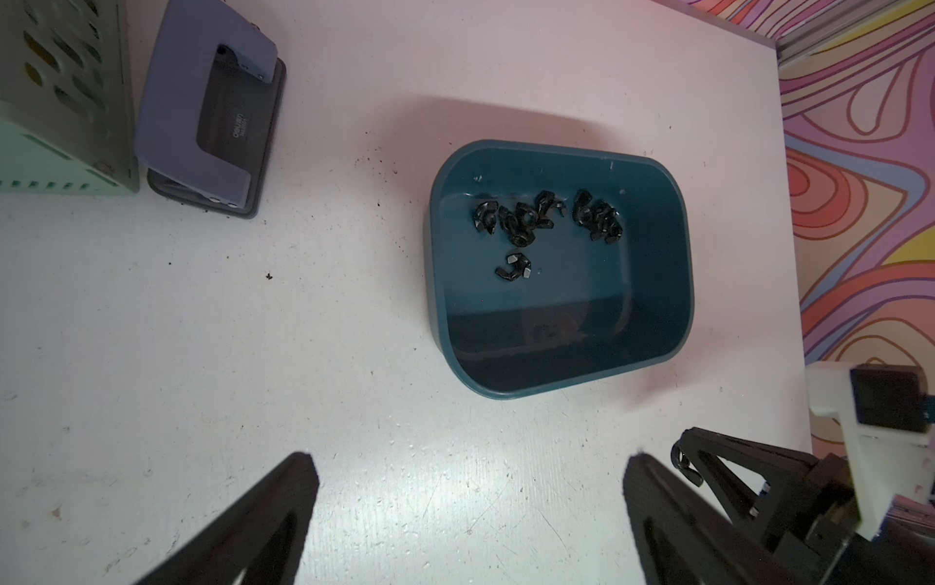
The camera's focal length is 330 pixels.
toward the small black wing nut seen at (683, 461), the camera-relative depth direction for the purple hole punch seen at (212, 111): farther
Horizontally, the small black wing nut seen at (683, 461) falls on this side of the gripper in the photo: right
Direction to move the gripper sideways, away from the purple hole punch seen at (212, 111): right.
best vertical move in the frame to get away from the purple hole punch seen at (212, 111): down
